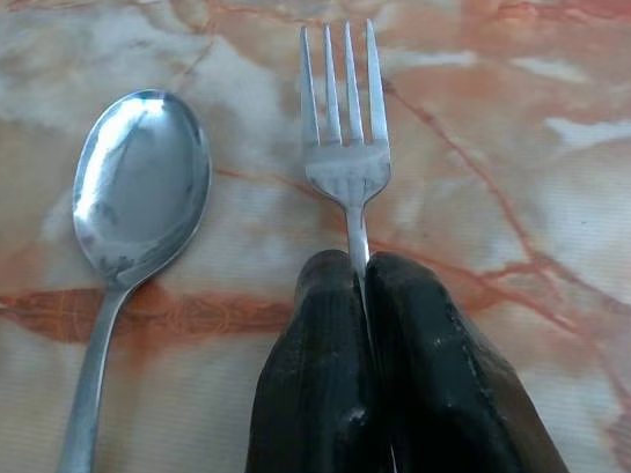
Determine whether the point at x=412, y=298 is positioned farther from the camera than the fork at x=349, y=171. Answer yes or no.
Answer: No
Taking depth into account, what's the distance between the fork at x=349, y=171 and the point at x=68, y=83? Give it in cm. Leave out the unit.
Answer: 12.4
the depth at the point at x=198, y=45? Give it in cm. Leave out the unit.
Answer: 18.5
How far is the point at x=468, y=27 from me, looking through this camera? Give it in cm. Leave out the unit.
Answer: 17.2
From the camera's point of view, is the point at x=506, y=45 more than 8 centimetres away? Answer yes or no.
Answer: Yes
